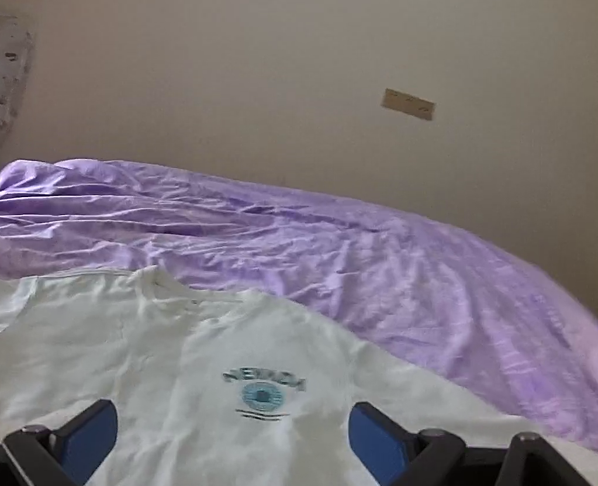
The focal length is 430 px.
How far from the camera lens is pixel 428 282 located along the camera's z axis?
88.0cm

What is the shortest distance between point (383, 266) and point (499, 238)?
4.866 ft

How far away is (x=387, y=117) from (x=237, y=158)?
2.382 ft

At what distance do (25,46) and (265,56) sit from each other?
45.67 inches

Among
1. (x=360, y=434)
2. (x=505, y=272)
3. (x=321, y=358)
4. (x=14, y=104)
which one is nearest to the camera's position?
(x=360, y=434)

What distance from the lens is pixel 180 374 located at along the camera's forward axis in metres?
0.488

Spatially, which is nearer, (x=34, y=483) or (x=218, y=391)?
(x=34, y=483)

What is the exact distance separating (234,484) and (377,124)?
1.870 meters

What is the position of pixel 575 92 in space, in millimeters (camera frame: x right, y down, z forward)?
(1515, -853, 1928)

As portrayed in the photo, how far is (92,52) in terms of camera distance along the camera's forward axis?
179.6 centimetres

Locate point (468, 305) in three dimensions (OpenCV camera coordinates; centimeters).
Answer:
(32.9, 11.0, 79.6)

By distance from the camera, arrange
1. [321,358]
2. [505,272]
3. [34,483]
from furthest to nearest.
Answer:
[505,272] → [321,358] → [34,483]

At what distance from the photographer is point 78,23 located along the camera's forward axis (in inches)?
68.40

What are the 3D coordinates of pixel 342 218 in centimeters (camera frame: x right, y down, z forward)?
(11.9, -6.7, 119.1)

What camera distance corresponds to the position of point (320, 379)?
535 mm

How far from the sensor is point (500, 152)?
202.7cm

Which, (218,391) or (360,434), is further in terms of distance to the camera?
(218,391)

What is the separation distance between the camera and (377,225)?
119.2 cm

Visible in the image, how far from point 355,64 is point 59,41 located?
1.407 m

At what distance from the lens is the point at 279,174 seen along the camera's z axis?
203.0cm

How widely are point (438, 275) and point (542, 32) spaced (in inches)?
71.73

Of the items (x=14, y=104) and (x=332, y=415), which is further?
(x=14, y=104)

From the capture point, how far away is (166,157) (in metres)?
1.977
